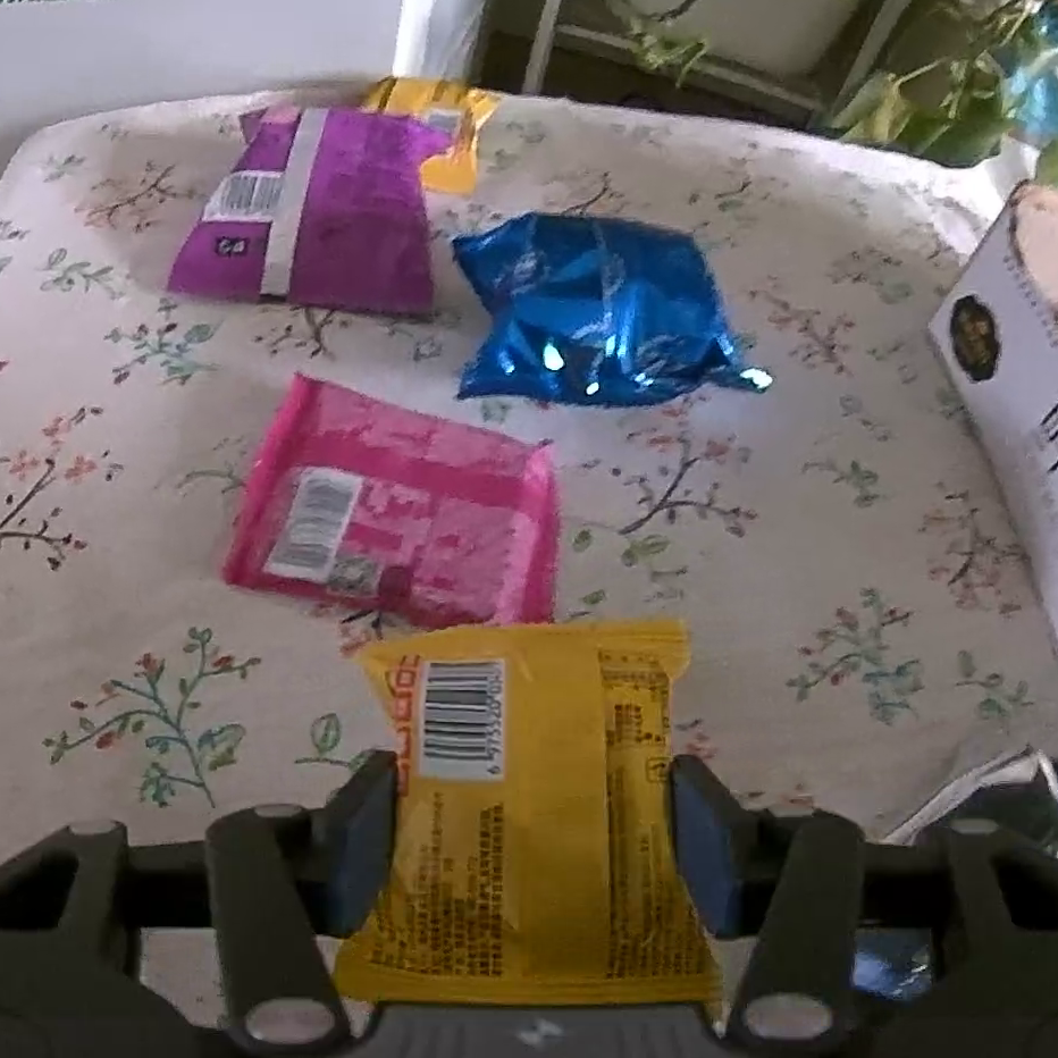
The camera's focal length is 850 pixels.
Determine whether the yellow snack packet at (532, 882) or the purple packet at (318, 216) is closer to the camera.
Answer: the yellow snack packet
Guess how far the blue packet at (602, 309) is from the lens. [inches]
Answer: It's about 8.9 inches away.
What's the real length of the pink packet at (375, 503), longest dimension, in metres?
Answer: Maybe 0.086 metres.
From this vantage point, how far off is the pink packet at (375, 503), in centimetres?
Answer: It's about 21.9 centimetres away.
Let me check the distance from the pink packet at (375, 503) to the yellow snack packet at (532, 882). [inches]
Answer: About 4.8 inches, straight-line.
